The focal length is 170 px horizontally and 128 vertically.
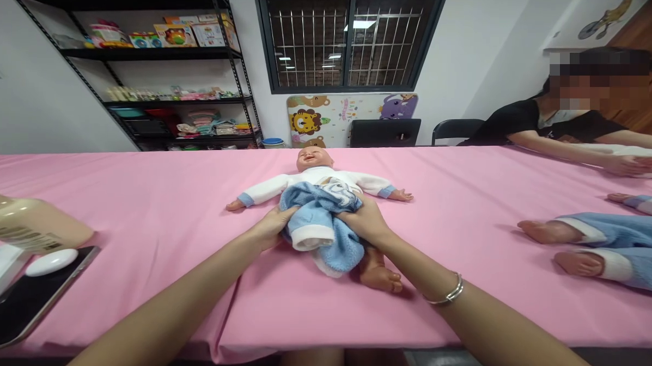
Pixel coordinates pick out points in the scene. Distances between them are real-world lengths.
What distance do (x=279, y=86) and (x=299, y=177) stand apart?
2.05 metres

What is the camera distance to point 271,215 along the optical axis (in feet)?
0.93

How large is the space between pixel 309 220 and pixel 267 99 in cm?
224.6

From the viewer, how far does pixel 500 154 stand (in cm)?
77.9

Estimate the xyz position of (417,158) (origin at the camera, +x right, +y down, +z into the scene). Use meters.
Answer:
(0.355, -0.124, 0.709)

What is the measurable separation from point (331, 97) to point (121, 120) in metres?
2.37

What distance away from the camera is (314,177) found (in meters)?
0.44

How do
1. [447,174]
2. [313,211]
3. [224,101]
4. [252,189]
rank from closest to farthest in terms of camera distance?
[313,211] → [252,189] → [447,174] → [224,101]

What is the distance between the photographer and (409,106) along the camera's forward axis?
2.21 m

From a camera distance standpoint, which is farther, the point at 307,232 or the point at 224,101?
the point at 224,101

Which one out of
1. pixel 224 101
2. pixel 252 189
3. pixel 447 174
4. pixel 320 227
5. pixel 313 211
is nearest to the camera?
pixel 320 227

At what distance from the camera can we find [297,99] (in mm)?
1913

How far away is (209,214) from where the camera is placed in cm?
39.2

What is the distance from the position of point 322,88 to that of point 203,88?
52.37 inches

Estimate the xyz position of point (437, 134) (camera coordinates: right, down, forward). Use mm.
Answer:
(863, -504, 1419)

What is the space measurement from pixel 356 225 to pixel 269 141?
2114mm

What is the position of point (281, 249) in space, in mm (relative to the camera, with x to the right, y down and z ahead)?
(-80, 157, 308)

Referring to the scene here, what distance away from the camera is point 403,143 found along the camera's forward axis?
2424 mm

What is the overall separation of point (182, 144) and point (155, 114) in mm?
480

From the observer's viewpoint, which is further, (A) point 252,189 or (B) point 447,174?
(B) point 447,174

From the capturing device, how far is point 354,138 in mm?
2328

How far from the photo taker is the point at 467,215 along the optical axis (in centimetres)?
42.5

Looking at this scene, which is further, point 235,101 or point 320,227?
point 235,101
